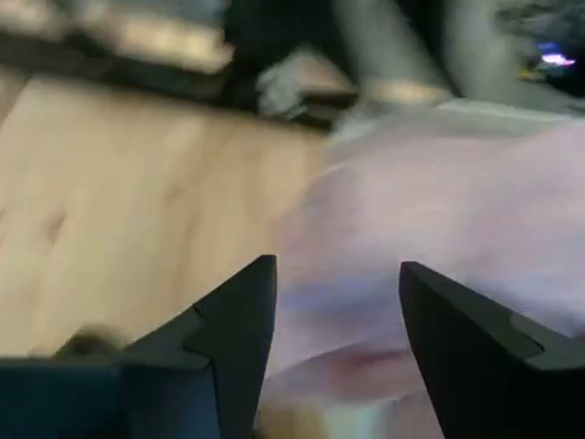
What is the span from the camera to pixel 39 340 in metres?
0.337

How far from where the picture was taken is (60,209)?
1.357 feet

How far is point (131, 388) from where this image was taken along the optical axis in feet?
0.122

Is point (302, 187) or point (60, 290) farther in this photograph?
point (302, 187)

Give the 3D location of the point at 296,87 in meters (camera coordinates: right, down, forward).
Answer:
(0.007, -0.205, 0.613)

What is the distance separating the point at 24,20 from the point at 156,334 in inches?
25.99

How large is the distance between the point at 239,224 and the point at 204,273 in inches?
3.01

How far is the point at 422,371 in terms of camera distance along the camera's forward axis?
91 millimetres

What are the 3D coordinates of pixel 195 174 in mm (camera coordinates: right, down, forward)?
(-120, -55, 491)

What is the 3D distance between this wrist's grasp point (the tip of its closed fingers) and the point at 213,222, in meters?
0.364

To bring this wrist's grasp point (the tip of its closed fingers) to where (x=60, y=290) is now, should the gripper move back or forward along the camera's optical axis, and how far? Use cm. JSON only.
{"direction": "forward", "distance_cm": 25.7}

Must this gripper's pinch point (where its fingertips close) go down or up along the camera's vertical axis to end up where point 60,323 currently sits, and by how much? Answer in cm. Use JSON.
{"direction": "down", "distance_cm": 7.3}

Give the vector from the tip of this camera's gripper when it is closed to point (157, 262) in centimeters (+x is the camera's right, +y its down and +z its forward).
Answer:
(-15.1, 2.6, 30.0)

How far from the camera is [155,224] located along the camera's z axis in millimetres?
434

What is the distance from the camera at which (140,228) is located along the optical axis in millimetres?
426

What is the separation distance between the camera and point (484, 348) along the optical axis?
0.217 feet

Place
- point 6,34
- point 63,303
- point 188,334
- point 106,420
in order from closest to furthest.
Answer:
point 106,420 < point 188,334 < point 63,303 < point 6,34

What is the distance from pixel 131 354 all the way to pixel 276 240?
0.405m

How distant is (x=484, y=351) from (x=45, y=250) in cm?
41.9

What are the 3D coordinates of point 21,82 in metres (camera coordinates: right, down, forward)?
(-0.342, -0.173, 0.500)

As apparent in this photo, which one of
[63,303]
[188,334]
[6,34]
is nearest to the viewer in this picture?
[188,334]

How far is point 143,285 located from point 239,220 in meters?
0.132

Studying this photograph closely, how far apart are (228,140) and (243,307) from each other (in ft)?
1.587

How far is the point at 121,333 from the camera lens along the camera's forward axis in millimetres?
359

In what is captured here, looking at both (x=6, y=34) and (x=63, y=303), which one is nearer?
(x=63, y=303)

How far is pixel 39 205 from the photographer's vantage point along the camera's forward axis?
0.410 m
